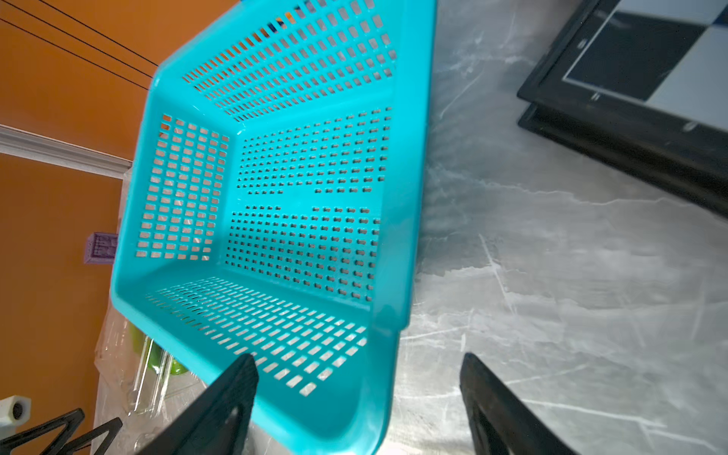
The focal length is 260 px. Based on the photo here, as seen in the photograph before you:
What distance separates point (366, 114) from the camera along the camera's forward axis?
246 mm

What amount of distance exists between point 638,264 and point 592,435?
0.292 feet

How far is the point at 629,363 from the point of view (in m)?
0.133

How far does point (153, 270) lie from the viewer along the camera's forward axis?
30.4cm

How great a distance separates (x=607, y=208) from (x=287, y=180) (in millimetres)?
270

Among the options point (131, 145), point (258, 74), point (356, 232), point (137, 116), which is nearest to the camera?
point (356, 232)

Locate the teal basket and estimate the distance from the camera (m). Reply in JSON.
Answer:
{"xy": [401, 196], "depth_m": 0.108}

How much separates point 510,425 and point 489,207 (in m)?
0.142

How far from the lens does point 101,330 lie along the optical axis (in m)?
0.604

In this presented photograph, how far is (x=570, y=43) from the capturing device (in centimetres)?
13.6

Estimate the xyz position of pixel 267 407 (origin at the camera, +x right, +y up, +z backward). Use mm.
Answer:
(-44, -85, -127)

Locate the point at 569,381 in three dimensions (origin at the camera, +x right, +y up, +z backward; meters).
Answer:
(0.122, -0.084, -0.146)

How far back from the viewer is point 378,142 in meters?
0.234

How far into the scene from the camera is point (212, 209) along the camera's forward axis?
1.159 feet

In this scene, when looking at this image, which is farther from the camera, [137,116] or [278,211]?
[137,116]

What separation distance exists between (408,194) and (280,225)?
8.41 inches

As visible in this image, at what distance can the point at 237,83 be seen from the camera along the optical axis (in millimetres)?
282

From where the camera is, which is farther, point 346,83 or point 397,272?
point 346,83
